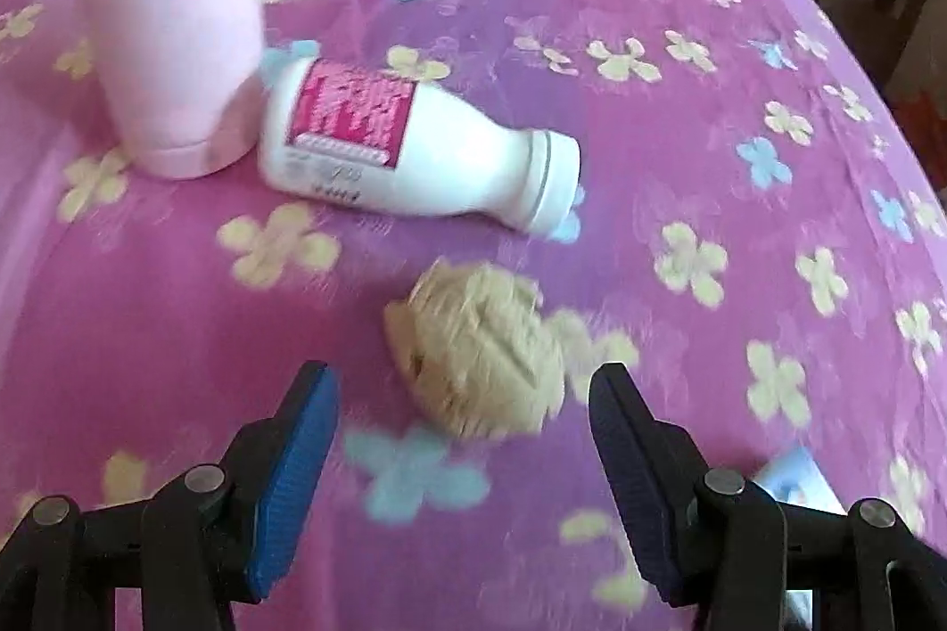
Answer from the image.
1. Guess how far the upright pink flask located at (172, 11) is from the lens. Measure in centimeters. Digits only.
14.1
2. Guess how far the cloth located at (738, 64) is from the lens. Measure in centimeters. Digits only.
32.7
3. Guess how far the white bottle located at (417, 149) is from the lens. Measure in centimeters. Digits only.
17.5
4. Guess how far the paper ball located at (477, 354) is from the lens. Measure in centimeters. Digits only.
13.9
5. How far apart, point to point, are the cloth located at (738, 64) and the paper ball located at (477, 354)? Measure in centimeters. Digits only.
30.3
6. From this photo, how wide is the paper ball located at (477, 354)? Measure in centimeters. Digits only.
4.4
